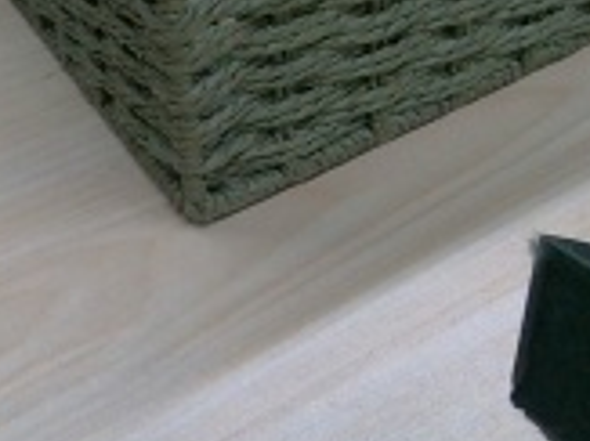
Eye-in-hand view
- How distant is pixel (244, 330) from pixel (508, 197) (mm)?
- Approximately 83 millimeters.
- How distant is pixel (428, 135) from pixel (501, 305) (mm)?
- Approximately 64 millimeters.
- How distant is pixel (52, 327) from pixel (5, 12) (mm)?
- Approximately 163 millimeters.
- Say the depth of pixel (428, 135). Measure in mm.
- About 245 millimeters from the camera.
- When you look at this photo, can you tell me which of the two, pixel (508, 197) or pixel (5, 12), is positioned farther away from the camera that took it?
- Pixel (5, 12) is the more distant one.
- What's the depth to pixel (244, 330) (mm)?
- 196 millimeters, roughly.
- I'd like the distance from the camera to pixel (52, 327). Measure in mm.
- Close to 196 millimeters.
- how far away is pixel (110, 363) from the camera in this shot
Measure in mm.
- Maybe 189 millimeters.
